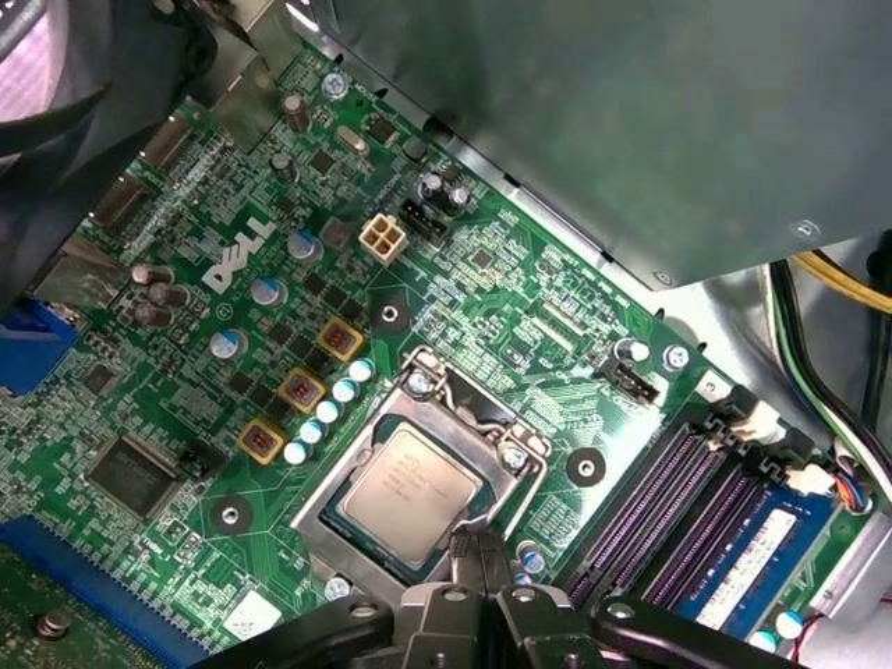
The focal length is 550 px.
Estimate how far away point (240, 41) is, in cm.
13.6
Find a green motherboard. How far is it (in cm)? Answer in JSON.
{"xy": [484, 289], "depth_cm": 16.7}
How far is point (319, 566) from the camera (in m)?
0.160
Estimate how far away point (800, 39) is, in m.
0.072
